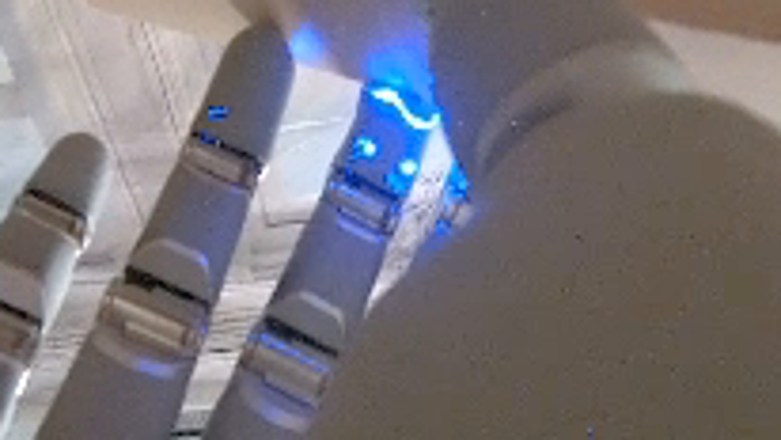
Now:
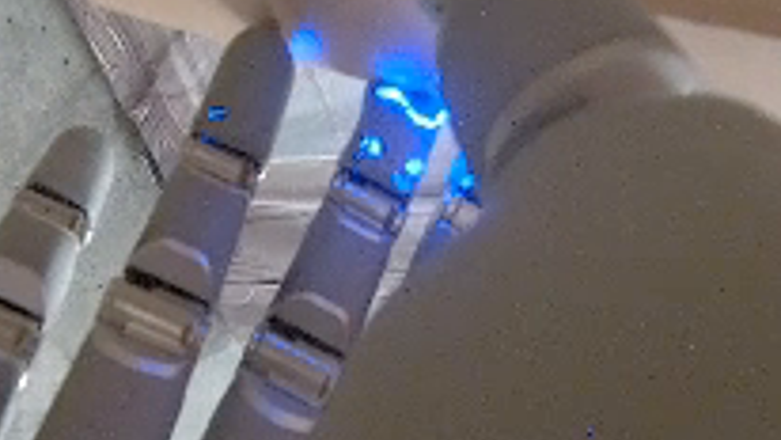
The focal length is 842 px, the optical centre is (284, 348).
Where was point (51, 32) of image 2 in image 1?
out of view
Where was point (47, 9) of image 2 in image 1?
out of view
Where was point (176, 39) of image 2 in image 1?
out of view
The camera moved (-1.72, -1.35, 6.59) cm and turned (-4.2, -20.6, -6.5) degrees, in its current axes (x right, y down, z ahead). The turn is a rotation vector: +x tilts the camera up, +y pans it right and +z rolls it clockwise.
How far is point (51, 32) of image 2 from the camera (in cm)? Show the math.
Same point in image 1: out of view, so can't triangulate
Estimated depth ≈ 78.3 cm
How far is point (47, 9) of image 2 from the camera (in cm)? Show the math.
Same point in image 1: out of view, so can't triangulate
Estimated depth ≈ 77.8 cm
